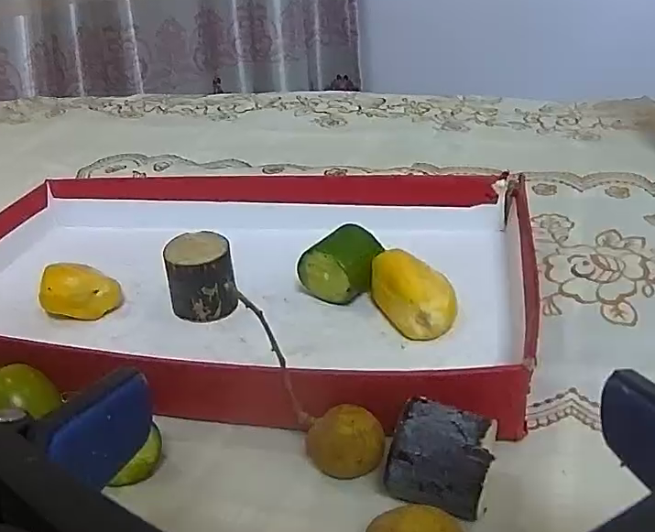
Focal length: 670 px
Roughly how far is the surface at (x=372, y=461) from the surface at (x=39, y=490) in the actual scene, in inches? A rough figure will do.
7 inches

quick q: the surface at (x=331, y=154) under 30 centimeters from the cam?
no

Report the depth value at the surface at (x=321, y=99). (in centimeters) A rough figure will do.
73 centimeters

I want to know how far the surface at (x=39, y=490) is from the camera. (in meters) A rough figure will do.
0.07 meters

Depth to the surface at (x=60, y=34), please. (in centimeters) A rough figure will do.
108 centimeters

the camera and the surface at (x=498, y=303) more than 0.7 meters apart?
no

